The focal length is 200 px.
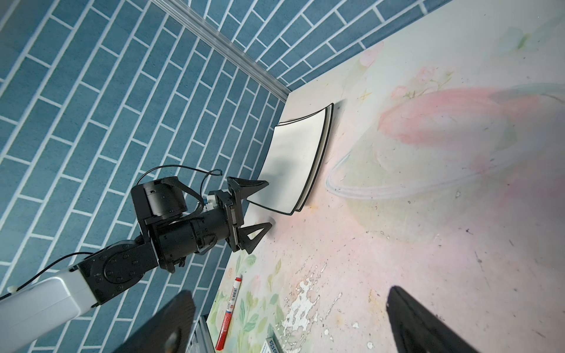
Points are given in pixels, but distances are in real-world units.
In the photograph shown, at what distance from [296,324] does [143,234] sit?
265 mm

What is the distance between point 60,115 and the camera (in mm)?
431

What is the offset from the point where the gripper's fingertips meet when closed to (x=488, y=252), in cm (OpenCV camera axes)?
(18.1, 0.6, 8.4)

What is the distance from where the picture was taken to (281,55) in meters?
0.567

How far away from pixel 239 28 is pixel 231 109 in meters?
0.200

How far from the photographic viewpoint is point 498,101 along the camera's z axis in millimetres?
210

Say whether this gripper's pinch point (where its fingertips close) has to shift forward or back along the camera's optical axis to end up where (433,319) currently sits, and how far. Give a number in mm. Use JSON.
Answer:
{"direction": "back", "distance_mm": 19}

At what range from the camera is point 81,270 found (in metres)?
0.236

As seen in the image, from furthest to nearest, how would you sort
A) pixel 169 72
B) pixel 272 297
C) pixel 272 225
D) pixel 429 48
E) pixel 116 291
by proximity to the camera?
1. pixel 169 72
2. pixel 272 225
3. pixel 272 297
4. pixel 429 48
5. pixel 116 291

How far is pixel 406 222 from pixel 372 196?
0.058m

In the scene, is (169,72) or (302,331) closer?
(302,331)

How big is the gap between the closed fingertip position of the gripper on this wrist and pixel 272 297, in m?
0.329

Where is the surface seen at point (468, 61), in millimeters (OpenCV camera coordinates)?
(225, -145, 248)

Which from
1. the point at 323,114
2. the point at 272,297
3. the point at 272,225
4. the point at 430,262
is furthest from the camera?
the point at 272,225

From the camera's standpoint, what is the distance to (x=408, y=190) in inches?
9.92

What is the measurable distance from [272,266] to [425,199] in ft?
0.986

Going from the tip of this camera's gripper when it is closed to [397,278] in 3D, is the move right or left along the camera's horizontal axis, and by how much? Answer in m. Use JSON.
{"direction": "right", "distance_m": 0.126}

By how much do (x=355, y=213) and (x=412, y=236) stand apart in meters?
0.083

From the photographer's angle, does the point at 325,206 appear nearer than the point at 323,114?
Yes

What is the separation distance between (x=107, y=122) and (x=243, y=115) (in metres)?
0.343

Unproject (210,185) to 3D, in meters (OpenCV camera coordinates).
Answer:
(-0.235, 0.003, 0.607)

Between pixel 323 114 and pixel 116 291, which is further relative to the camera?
pixel 323 114

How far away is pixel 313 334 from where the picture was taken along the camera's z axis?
288 mm

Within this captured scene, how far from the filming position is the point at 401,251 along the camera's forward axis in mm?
235

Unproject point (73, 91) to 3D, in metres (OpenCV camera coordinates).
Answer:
(-0.472, -0.193, 0.440)

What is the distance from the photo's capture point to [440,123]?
9.81 inches

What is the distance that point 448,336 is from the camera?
2.69 inches
